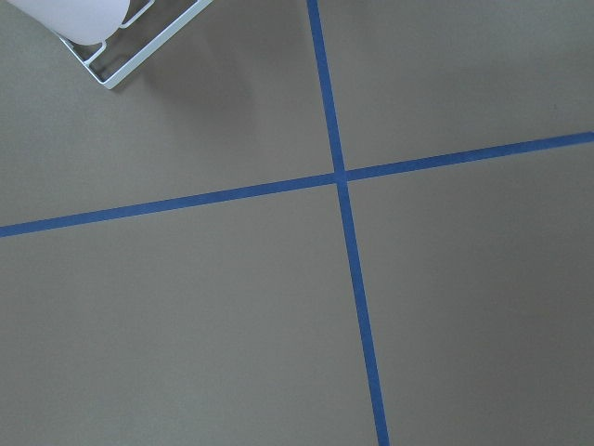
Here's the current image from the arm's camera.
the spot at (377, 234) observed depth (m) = 0.39
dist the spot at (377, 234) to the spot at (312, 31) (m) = 0.20
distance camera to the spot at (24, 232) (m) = 0.41
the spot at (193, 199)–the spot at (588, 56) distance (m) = 0.39
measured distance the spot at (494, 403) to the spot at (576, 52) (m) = 0.33
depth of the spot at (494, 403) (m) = 0.38
